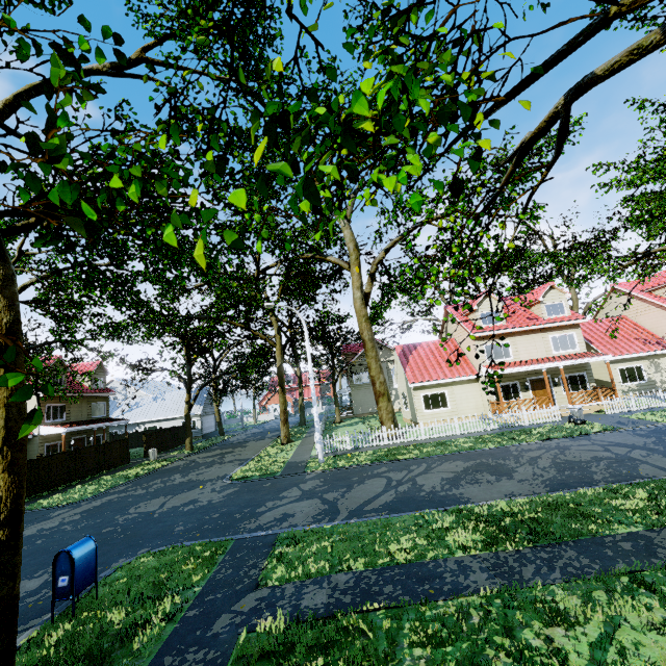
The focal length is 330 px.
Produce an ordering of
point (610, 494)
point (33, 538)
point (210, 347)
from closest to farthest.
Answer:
point (610, 494) → point (33, 538) → point (210, 347)

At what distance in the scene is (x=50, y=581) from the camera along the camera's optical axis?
27.1 feet

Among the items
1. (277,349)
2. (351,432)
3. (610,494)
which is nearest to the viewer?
(610,494)

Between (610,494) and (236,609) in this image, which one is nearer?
(236,609)

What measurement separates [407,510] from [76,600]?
26.7ft

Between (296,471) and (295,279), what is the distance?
16.9 m

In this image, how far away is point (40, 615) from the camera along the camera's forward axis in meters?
6.80

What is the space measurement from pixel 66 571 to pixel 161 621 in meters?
2.34

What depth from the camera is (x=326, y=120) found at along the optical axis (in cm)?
148

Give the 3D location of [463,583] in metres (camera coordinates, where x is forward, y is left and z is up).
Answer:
(5.78, -2.27, -4.34)

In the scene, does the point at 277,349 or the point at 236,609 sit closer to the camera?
the point at 236,609

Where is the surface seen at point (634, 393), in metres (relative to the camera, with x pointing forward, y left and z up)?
(25.02, -22.63, -4.57)

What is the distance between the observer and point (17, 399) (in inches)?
48.9

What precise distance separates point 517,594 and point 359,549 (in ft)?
10.9

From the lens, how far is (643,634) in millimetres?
4160

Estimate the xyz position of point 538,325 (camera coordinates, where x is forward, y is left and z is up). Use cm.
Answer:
(2455, -1515, 58)

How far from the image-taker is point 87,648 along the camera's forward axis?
5352 mm

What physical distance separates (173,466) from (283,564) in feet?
65.2

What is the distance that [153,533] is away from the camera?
1067cm

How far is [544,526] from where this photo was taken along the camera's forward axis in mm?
7500

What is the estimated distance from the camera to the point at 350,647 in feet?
15.4

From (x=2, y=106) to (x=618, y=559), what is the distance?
1216cm
